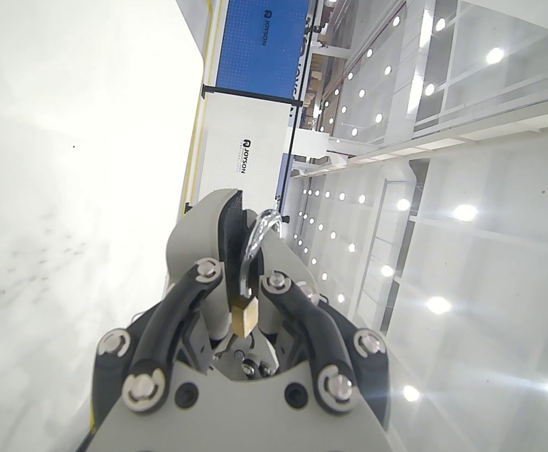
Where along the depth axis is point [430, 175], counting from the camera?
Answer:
25.5 ft.
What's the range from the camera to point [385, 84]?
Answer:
28.7 ft.
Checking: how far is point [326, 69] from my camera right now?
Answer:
34.9 ft.
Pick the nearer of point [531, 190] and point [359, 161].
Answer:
Point [531, 190].
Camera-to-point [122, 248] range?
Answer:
1.2 ft.
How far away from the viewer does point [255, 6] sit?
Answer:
8.7 ft.
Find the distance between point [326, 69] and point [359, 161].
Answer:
14.0 ft.
